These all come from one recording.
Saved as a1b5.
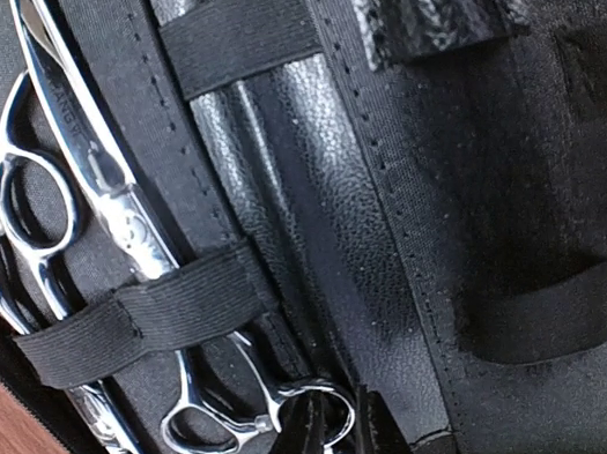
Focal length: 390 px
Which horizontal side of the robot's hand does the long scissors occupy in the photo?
Left
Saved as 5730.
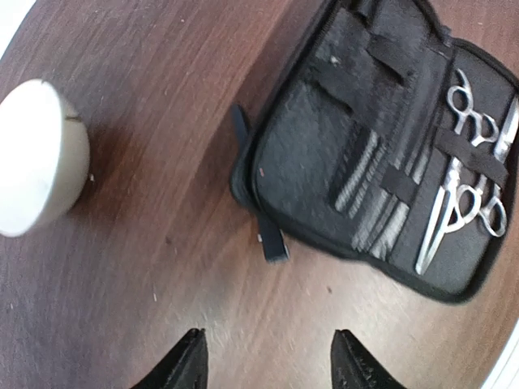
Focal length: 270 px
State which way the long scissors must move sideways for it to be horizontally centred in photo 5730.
Left
